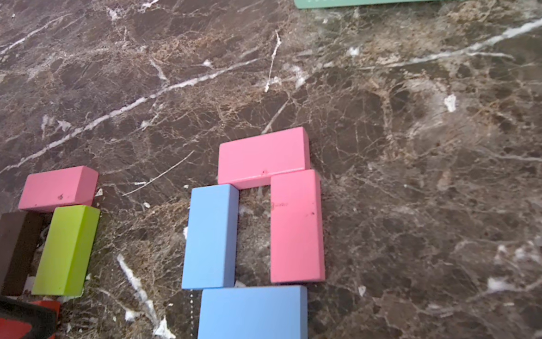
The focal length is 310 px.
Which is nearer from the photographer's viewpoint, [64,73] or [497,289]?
[497,289]

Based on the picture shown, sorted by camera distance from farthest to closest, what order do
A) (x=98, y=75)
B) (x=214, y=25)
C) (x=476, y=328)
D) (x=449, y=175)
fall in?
(x=98, y=75) → (x=214, y=25) → (x=449, y=175) → (x=476, y=328)

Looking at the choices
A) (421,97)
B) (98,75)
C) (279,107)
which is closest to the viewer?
(421,97)

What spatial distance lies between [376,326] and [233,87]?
7.48 inches

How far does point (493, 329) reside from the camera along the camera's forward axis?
0.139m

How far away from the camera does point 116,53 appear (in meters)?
0.328

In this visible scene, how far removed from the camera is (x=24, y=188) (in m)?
0.280

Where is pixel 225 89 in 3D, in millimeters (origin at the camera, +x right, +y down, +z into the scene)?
(-35, -60, 258)

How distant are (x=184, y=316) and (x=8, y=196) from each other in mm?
224

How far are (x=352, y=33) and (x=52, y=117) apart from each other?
294 millimetres

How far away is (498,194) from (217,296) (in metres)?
0.166

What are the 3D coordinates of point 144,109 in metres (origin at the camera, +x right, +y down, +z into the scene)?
(-0.109, -0.049, 0.285)

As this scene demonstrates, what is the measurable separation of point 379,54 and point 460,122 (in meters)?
0.072

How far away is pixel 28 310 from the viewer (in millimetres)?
208

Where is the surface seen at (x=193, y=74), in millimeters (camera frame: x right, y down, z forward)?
(-65, -76, 278)

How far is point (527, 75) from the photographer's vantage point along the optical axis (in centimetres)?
17.4

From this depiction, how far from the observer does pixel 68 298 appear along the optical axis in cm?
24.0

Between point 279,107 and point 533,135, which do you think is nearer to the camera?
point 533,135

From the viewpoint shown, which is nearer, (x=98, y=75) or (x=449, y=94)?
(x=449, y=94)

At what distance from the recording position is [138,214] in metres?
0.245

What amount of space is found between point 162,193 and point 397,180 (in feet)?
0.560

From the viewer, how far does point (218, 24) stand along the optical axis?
28.9 cm

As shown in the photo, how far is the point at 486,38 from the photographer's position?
0.629 ft
